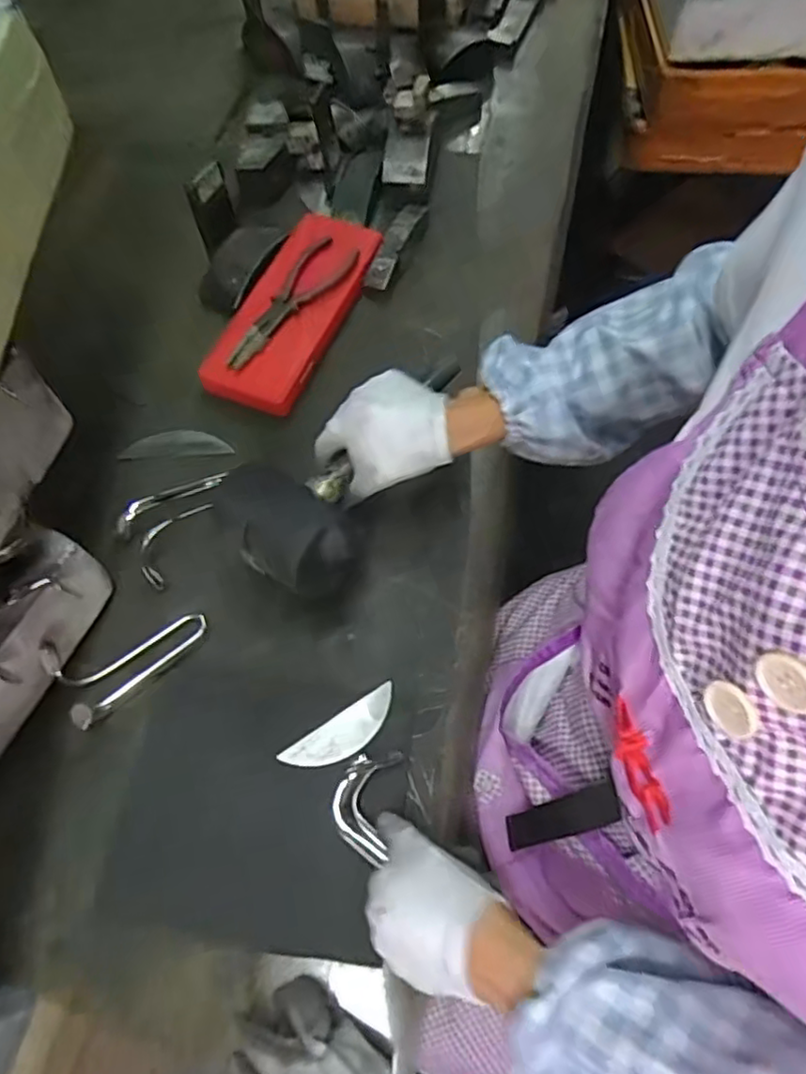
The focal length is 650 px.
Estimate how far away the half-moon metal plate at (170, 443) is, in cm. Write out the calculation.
Opposite edges: (119, 455), (234, 449)
Real size across the view ≈ 11.3 cm
Apparent size = √((234 − 119)² + (455 − 449)²) = 115 px
Distance = focal length × real size ÷ apparent size = 650 × 11.3 ÷ 115 = 63.9 cm
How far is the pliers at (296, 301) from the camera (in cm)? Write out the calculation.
Opposite edges: (232, 370), (353, 249)
Real size across the view ≈ 17.9 cm
Apparent size = √((353 − 232)² + (370 − 249)²) = 171 px
Distance = focal length × real size ÷ apparent size = 650 × 17.9 ÷ 171 = 68.0 cm
